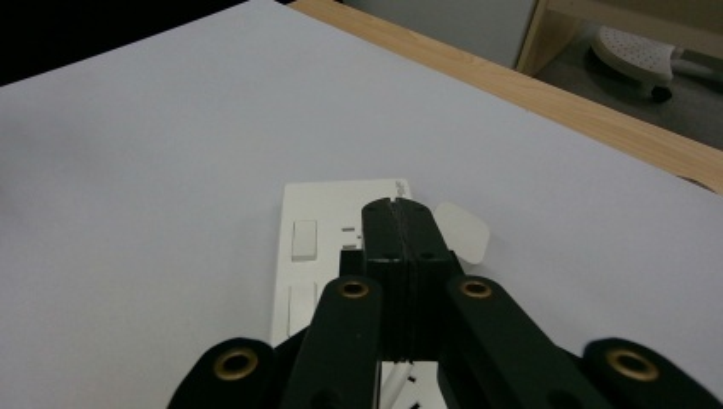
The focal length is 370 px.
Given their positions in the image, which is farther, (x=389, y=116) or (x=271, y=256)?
(x=389, y=116)

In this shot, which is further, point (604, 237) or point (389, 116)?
point (389, 116)

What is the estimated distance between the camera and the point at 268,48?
16.85 inches

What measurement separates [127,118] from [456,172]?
0.981 feet

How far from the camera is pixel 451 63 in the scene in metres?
0.445

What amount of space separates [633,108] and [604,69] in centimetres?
28.3

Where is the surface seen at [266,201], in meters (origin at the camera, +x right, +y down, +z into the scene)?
(-0.069, -0.002, 0.272)

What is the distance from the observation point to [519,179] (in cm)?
29.0

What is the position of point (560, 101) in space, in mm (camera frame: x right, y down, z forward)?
(214, -111, 396)

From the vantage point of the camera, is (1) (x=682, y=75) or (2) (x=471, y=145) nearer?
(2) (x=471, y=145)

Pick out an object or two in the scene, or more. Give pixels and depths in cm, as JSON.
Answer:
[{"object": "white plug", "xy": [462, 230], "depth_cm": 21.2}, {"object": "white rocker switch", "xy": [304, 237], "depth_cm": 22.2}]

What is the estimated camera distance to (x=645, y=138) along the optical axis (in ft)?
1.167

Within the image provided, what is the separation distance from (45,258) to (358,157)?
0.742 feet

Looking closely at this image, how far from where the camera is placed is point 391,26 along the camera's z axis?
51.3 cm

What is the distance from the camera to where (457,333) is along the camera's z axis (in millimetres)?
67

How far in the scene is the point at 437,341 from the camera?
0.257 ft

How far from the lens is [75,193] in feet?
0.909

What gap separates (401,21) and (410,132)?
1.352 m
